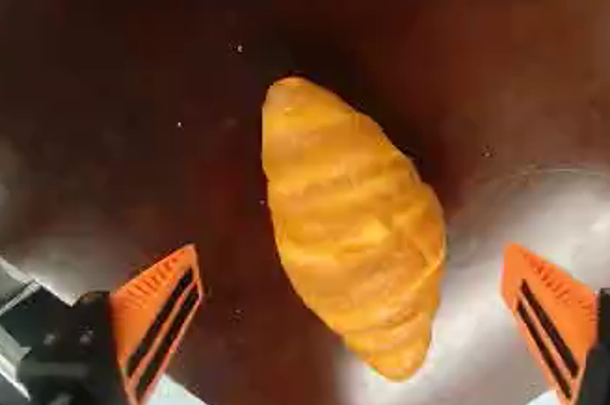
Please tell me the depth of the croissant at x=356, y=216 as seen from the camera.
Approximately 6.3 inches.
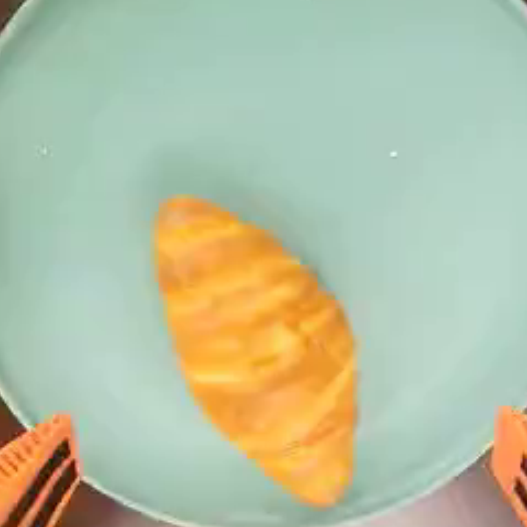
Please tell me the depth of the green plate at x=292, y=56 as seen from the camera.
Approximately 7.8 inches.
